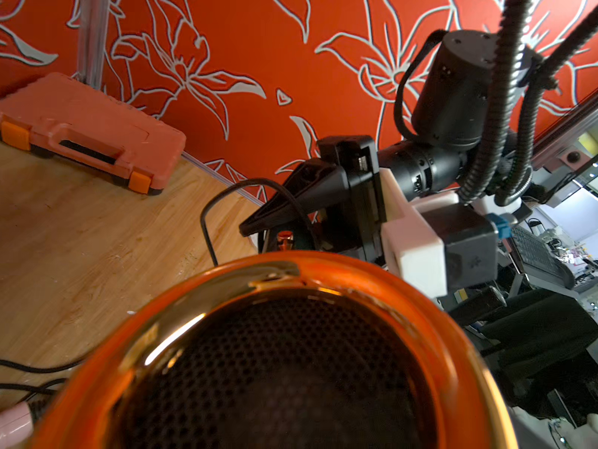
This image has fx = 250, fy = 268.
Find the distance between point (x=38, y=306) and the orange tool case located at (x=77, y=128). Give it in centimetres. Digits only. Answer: 30.8
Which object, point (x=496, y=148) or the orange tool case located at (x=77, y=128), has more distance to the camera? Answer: orange tool case located at (x=77, y=128)
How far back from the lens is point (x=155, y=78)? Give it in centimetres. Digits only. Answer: 66.6
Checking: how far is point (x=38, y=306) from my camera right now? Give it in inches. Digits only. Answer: 14.2
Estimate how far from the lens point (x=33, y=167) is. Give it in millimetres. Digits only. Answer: 465
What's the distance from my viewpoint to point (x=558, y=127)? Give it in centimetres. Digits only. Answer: 54.9
